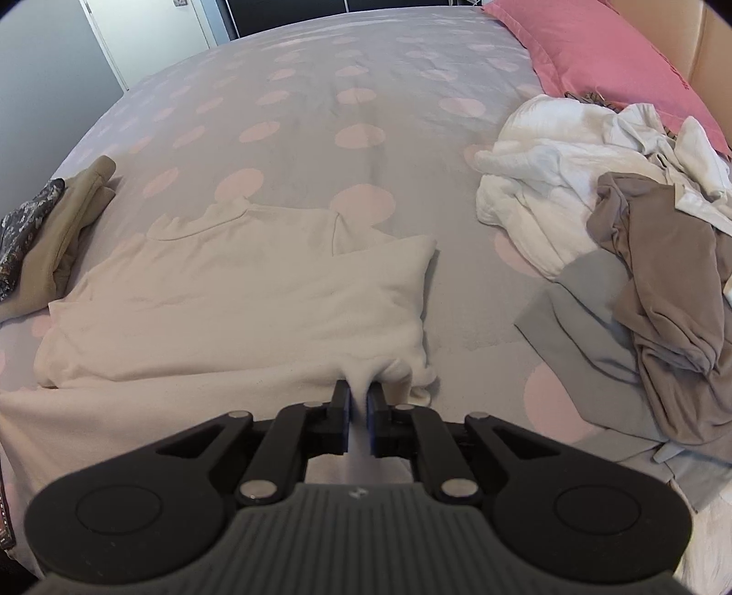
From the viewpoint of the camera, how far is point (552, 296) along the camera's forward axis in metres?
0.26

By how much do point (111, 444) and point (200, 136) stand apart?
552 mm

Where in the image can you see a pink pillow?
(609, 55)

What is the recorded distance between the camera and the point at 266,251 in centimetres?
34.7

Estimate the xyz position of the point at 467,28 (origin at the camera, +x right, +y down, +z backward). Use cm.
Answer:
(32.3, -84.4, -73.5)

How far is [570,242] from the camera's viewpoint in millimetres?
269

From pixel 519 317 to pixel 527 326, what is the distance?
0.034 ft

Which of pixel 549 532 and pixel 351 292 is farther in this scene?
pixel 351 292

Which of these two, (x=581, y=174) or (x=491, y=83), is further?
(x=491, y=83)

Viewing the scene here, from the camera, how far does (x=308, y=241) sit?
1.108 feet

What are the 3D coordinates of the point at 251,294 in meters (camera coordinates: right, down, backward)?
(-0.103, -0.014, -0.318)

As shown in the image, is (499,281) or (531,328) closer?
(531,328)

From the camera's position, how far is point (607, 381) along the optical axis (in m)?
0.22

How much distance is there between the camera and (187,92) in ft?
2.40

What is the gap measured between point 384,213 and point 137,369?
0.30 meters

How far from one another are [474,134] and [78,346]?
0.58 metres

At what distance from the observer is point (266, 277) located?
0.33 metres

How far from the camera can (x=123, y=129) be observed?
71.8 centimetres
